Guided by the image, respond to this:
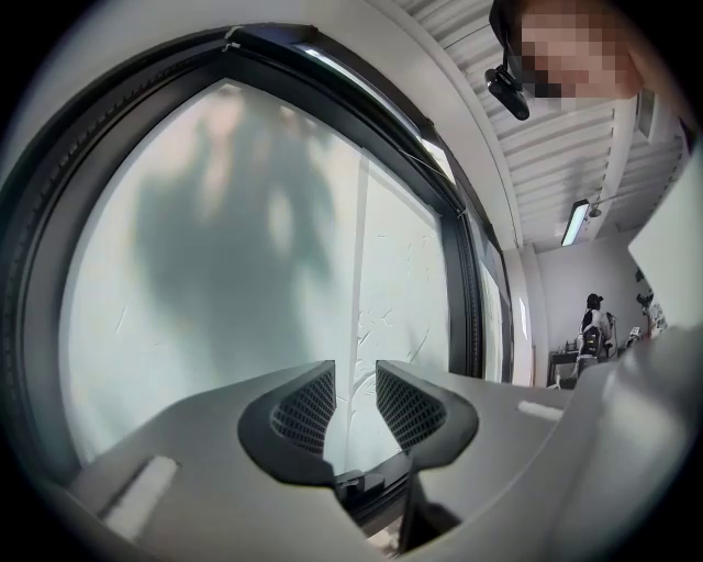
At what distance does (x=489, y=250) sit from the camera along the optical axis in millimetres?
1637

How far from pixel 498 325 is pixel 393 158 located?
1.68 metres

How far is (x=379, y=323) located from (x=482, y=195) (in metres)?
2.00

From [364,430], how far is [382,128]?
63.5 cm

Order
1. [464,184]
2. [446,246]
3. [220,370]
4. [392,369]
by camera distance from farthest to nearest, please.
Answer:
1. [464,184]
2. [446,246]
3. [220,370]
4. [392,369]

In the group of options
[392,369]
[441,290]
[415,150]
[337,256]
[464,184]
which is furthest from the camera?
[464,184]

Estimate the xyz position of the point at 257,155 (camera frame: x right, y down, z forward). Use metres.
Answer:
(-0.153, -0.199, 0.208)

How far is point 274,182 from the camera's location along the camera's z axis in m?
0.22

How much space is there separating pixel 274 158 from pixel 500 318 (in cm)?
207.4

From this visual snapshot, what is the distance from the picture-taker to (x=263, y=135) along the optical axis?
216 millimetres

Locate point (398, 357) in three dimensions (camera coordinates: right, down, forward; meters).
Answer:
(0.094, 0.163, 0.320)

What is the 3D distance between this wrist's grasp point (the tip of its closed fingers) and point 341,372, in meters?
0.16

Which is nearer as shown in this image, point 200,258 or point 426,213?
point 200,258

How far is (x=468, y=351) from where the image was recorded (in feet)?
1.40

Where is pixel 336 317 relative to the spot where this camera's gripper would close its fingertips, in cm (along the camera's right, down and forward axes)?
(-3.3, 0.6, 13.9)

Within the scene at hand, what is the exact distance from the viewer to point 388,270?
13.55 inches

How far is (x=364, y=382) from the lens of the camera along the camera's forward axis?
0.26 meters

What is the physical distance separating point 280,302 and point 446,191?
59.1cm

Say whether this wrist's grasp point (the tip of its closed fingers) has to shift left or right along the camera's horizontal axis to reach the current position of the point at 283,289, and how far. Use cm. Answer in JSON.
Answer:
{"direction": "left", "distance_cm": 9.8}

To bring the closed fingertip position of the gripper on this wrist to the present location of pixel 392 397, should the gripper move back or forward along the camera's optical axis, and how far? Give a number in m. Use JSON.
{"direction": "back", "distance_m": 0.021}

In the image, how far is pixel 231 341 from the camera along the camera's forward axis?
157 mm

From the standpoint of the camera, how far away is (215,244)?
16.3 centimetres

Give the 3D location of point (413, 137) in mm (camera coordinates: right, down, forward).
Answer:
(164, -383, 353)

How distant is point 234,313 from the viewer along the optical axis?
0.17 metres

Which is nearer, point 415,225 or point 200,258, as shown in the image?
point 200,258

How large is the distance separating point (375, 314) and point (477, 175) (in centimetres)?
179.6

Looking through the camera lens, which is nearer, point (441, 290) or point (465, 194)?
point (441, 290)
